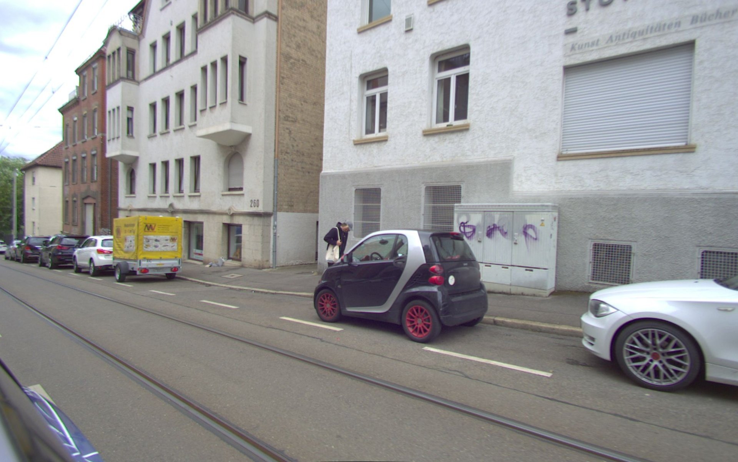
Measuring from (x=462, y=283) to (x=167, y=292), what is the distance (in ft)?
27.9

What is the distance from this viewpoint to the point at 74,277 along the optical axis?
1526 centimetres

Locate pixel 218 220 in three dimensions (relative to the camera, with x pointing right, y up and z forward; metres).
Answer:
(-6.20, 0.39, 16.41)

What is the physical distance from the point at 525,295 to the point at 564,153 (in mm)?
2785

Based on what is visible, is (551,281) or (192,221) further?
(192,221)

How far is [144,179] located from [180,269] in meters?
11.3

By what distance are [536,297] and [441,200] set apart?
3.27m

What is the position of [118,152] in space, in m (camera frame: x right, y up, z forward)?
(-14.09, 4.32, 22.09)

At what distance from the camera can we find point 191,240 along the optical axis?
62.7 ft

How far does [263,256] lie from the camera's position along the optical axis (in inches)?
569

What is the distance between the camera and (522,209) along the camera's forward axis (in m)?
7.45

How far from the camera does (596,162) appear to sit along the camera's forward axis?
719 cm

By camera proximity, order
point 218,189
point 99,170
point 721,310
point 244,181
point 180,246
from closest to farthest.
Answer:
point 721,310, point 180,246, point 244,181, point 218,189, point 99,170

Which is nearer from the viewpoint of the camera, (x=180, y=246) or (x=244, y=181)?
(x=180, y=246)

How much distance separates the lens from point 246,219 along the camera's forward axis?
591 inches

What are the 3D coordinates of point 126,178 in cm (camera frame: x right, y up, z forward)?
(-1477, 310, 2395)

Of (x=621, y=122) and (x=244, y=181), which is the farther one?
(x=244, y=181)

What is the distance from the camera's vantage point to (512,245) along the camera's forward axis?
25.0 ft

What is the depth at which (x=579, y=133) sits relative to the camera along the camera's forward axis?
7537mm

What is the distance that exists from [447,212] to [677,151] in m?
4.62

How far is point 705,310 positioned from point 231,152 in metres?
15.5

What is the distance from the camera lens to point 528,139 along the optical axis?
8006mm

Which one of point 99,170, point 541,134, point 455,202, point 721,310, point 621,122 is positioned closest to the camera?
point 721,310
